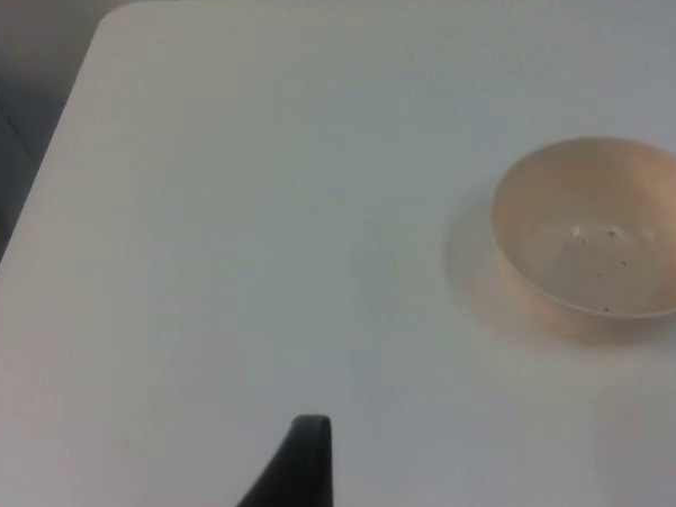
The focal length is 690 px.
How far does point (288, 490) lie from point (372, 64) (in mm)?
600

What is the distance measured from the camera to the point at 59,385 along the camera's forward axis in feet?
1.513

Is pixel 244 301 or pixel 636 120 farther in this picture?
pixel 636 120

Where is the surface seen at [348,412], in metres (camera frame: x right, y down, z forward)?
(0.006, 0.100, 0.432)

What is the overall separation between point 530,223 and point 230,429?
0.850 feet

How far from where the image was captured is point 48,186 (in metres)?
0.583

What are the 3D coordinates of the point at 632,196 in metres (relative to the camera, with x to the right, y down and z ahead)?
(0.208, -0.040, 0.489)

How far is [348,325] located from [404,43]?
323 mm

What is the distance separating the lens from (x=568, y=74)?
2.028 ft

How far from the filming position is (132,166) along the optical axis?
1.935 ft

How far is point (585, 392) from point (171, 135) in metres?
0.399

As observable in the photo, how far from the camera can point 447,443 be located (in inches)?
16.30

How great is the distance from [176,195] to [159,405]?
188 mm

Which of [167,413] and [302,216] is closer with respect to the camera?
[167,413]

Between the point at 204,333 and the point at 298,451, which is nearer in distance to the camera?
the point at 298,451

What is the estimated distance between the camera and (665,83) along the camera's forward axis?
600mm

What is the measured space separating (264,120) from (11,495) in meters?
0.353

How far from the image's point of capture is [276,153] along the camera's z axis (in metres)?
0.587

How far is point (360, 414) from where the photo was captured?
431 mm

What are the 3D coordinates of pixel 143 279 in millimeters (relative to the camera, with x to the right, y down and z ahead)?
(-143, 19, 512)

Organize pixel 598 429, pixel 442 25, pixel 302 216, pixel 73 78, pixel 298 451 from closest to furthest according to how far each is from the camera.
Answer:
pixel 298 451 < pixel 598 429 < pixel 302 216 < pixel 442 25 < pixel 73 78

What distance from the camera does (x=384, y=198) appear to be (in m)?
0.544

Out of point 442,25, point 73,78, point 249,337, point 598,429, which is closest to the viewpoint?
point 598,429
